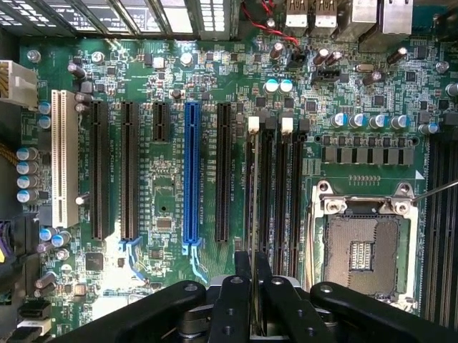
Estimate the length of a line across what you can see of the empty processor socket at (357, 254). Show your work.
Physical size ≈ 4.9 cm
Opposite edges: (325, 253), (396, 257)
Size in pixels = √((396 - 325)² + (257 - 253)²) = 71 px
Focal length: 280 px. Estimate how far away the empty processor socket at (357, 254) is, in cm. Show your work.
Depth = focal length × physical size / size in pixels = 280 × 4.9 / 71 = 19.3 cm
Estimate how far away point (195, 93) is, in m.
0.186
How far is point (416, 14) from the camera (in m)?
0.170
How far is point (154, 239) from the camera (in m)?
0.191
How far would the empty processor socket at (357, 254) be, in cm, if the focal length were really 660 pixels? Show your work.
Depth = focal length × physical size / size in pixels = 660 × 4.9 / 71 = 45.5 cm
